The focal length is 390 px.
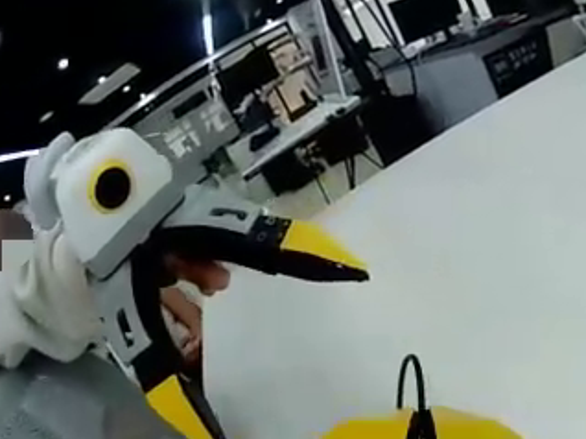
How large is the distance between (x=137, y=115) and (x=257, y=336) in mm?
5918

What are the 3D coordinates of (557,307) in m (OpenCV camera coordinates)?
(0.168, 0.059, 0.206)

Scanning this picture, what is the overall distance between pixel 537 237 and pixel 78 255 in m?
0.331

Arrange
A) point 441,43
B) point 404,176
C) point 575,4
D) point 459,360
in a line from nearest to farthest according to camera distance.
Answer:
point 459,360
point 404,176
point 575,4
point 441,43

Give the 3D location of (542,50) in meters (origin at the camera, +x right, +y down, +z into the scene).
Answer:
(1.373, -1.016, 1.767)

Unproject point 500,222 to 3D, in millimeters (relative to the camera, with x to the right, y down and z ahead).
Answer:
(190, 2, 325)

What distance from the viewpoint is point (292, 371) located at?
32.2 cm

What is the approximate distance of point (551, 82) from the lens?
0.592 metres

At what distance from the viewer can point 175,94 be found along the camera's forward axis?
5.458m

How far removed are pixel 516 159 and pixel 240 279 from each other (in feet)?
1.365

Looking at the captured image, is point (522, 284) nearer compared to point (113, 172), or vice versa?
point (113, 172)

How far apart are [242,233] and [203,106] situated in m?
5.565

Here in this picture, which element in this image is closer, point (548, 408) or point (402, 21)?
point (548, 408)

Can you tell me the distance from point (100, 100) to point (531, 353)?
6053 millimetres

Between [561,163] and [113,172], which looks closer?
[113,172]

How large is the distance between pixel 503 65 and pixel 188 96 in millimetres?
4684

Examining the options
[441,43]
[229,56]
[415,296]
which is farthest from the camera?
[229,56]

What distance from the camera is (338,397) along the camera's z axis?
0.866ft

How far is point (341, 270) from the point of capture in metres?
0.195

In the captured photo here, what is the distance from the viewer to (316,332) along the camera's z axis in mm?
352

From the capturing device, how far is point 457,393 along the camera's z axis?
0.668 ft

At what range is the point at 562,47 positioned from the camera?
1.708 m

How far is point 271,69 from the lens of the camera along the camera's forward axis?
3.706 metres
